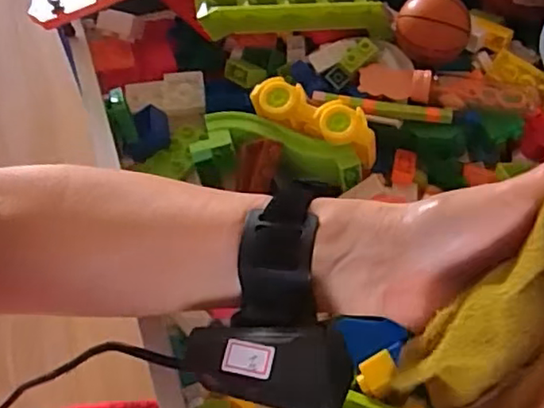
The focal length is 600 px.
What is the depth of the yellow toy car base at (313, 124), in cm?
42.3
